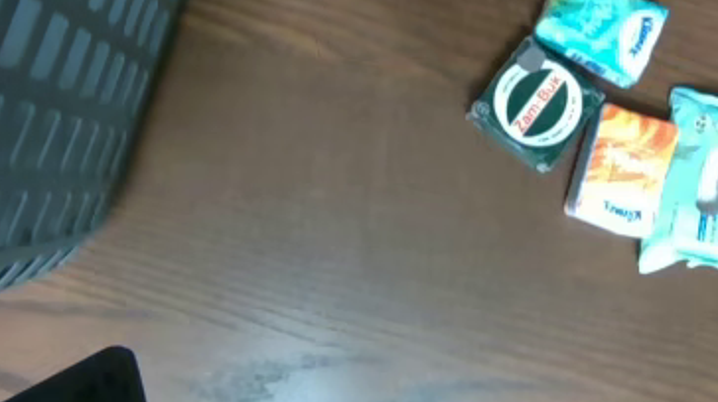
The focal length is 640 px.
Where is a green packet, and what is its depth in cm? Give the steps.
Location: (535, 107)
Opposite edges: (496, 74), (577, 137)
Span in pixels = √((577 - 496)² + (137 - 74)²) = 103 px
True span ≈ 6.5 cm
Distance from the camera = focal length · true span / span in pixels = 640 · 6.5 / 103 = 40.4 cm
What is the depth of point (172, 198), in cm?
40.6
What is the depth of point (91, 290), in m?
0.398
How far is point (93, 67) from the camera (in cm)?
28.8
